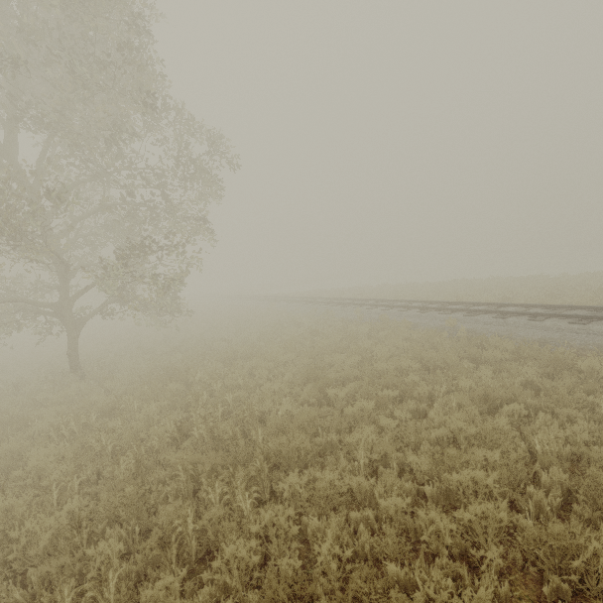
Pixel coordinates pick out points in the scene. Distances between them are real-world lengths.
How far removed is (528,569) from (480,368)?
233 inches

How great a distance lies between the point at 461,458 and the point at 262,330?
1340 centimetres

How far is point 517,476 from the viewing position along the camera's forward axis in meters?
4.79

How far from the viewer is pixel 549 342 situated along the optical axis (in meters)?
9.53

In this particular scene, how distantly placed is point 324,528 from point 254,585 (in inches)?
41.9

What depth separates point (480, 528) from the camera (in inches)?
147

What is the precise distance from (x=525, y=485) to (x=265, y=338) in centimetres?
1196

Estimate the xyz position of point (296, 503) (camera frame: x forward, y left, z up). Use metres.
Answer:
(5.09, 0.09, -3.28)

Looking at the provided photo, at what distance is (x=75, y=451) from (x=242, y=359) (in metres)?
7.44

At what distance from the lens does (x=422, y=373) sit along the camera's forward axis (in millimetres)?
9224

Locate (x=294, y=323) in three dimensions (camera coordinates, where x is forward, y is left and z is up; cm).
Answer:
(1880, 43, -136)

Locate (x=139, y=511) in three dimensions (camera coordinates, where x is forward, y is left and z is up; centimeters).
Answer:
(500, 257, -333)

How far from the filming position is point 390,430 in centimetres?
645

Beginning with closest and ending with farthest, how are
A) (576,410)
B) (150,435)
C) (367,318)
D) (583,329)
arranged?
(576,410)
(150,435)
(583,329)
(367,318)

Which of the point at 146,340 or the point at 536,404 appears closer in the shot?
the point at 536,404

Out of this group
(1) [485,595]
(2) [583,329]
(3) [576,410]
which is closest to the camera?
(1) [485,595]

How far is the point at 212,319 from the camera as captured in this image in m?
23.5

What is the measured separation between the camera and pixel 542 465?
488 cm

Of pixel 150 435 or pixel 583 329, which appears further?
pixel 583 329

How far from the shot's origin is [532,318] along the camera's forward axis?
1135 centimetres

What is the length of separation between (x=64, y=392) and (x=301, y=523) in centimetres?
1014

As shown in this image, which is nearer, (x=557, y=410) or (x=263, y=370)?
(x=557, y=410)

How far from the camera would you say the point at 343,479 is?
5.24 m
